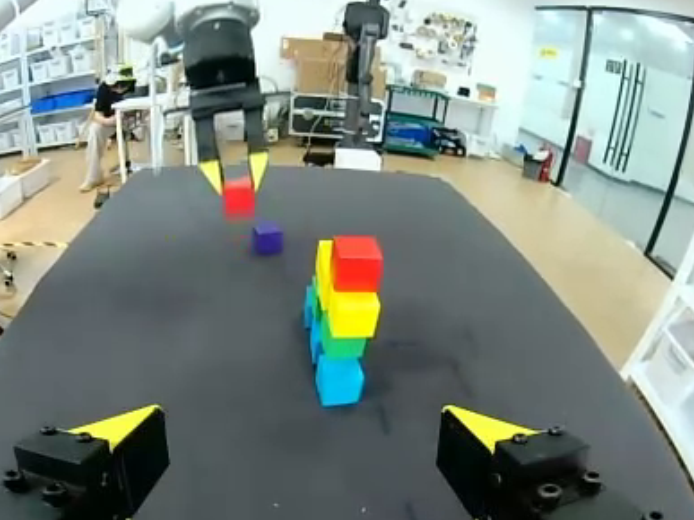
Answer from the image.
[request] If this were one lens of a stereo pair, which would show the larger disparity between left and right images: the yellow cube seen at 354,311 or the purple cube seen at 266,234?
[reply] The yellow cube
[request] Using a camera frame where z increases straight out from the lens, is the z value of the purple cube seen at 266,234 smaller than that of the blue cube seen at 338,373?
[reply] No
